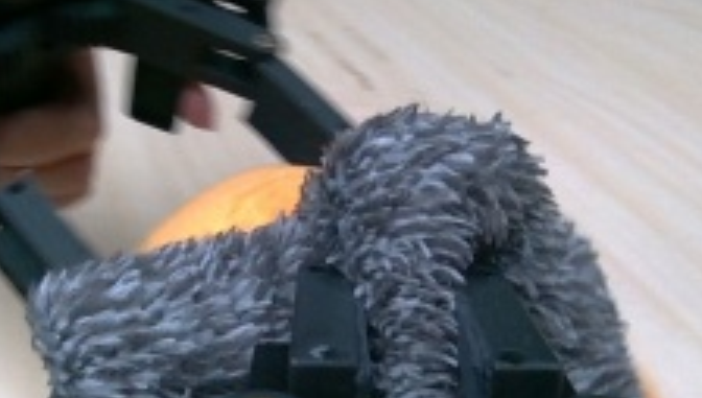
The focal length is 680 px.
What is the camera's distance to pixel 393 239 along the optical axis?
8.7cm

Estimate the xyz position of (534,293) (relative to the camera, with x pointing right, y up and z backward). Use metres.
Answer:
(0.025, -0.013, -0.092)

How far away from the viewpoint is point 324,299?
0.083 metres

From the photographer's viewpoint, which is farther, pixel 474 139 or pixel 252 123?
pixel 252 123

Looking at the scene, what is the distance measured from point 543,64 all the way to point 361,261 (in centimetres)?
38.2

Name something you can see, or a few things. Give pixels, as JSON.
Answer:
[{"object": "ball", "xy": [233, 205]}]

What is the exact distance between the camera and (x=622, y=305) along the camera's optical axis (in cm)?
27.9

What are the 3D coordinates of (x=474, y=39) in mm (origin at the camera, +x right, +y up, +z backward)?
(82, 106, -469)

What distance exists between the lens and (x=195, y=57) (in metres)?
0.194

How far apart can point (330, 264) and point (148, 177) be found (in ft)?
0.954

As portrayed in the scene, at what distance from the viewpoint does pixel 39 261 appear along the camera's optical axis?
0.463ft

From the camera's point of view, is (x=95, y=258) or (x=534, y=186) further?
(x=95, y=258)

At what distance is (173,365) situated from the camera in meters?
0.084

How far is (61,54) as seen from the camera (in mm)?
214

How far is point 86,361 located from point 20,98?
0.149 m

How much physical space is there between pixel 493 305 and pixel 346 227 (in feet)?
0.069

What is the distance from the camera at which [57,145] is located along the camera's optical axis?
0.713ft

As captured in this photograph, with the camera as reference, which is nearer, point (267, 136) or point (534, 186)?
point (534, 186)
